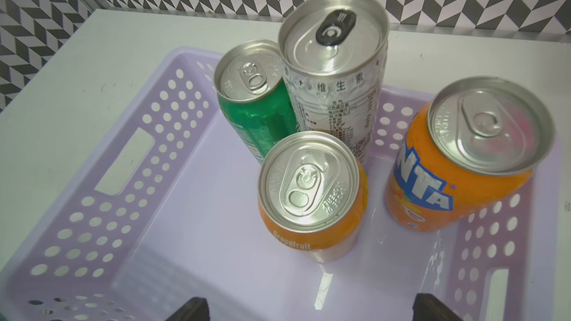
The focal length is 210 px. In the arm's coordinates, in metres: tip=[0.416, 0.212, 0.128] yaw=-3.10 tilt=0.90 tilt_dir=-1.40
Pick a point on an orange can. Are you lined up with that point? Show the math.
Orange can: pixel (479, 137)
Going straight down, the gripper lands at: (321, 295)
Gap right in the picture ~ 0.089 m
Gap up in the picture ~ 0.071 m
Picture right, in the arm's axes = (cos(yaw), sin(yaw)) = (cos(-3.10), sin(-3.10)) = (-0.999, -0.042)
Picture up, in the arm's axes = (-sin(yaw), cos(yaw)) = (0.042, -0.999)
Move = gap right * picture right + gap up * picture up = 0.089 * (-0.999, -0.042) + 0.071 * (0.042, -0.999) = (-0.086, -0.075) m
New position = tip + move = (0.416, 0.212) + (-0.086, -0.075) = (0.330, 0.137) m
Distance to move = sqrt((-0.086)**2 + (-0.075)**2) = 0.114 m
Lined up (within 0.02 m)? 0.114 >= 0.02, so no
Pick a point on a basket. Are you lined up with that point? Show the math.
Basket: pixel (152, 234)
Going straight down, the gripper lands at: (321, 295)
Gap right in the picture ~ -0.191 m
Gap up in the picture ~ 0.056 m
Picture right, in the arm's axes = (cos(yaw), sin(yaw)) = (cos(-3.10), sin(-3.10)) = (-0.999, -0.042)
Picture up, in the arm's axes = (-sin(yaw), cos(yaw)) = (0.042, -0.999)
Move = gap right * picture right + gap up * picture up = -0.191 * (-0.999, -0.042) + 0.056 * (0.042, -0.999) = (0.193, -0.048) m
New position = tip + move = (0.416, 0.212) + (0.193, -0.048) = (0.609, 0.164) m
Distance to move = sqrt(0.193**2 + (-0.048)**2) = 0.199 m
Lined up (within 0.02 m)? 0.199 >= 0.02, so no
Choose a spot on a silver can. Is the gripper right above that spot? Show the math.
Silver can: pixel (333, 35)
Going straight down, the gripper lands at: (321, 295)
Gap right in the picture ~ 0.019 m
Gap up in the picture ~ 0.118 m
Picture right, in the arm's axes = (cos(yaw), sin(yaw)) = (cos(-3.10), sin(-3.10)) = (-0.999, -0.042)
Picture up, in the arm's axes = (-sin(yaw), cos(yaw)) = (0.042, -0.999)
Move = gap right * picture right + gap up * picture up = 0.019 * (-0.999, -0.042) + 0.118 * (0.042, -0.999) = (-0.014, -0.119) m
New position = tip + move = (0.416, 0.212) + (-0.014, -0.119) = (0.402, 0.093) m
Distance to move = sqrt((-0.014)**2 + (-0.119)**2) = 0.120 m
Lined up (within 0.02 m)? 0.120 >= 0.02, so no
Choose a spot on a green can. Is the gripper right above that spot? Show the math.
Green can: pixel (250, 85)
Going straight down, the gripper lands at: (321, 295)
Gap right in the picture ~ -0.036 m
Gap up in the picture ~ 0.122 m
Picture right, in the arm's axes = (cos(yaw), sin(yaw)) = (cos(-3.10), sin(-3.10)) = (-0.999, -0.042)
Picture up, in the arm's axes = (-sin(yaw), cos(yaw)) = (0.042, -0.999)
Move = gap right * picture right + gap up * picture up = -0.036 * (-0.999, -0.042) + 0.122 * (0.042, -0.999) = (0.041, -0.120) m
New position = tip + move = (0.416, 0.212) + (0.041, -0.120) = (0.457, 0.092) m
Distance to move = sqrt(0.041**2 + (-0.120)**2) = 0.127 m
Lined up (within 0.02 m)? 0.127 >= 0.02, so no
